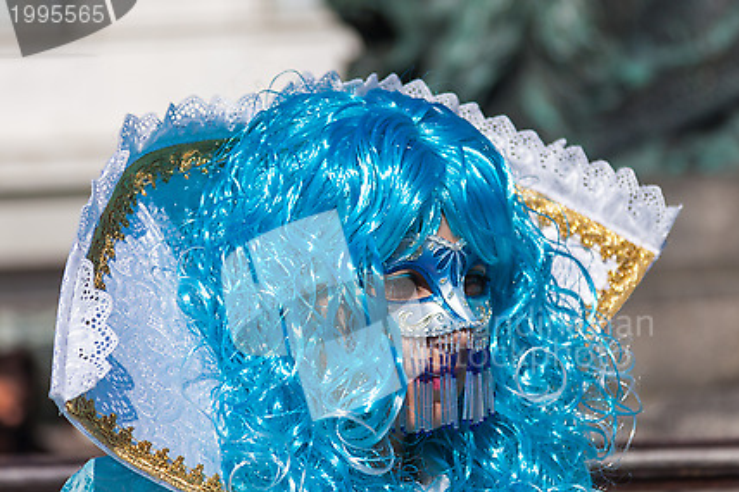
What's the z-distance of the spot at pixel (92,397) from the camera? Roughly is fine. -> Roughly 130 centimetres.
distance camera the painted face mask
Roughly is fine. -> Around 130 centimetres.
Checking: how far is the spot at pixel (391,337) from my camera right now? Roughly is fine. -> It's roughly 129 centimetres from the lens.
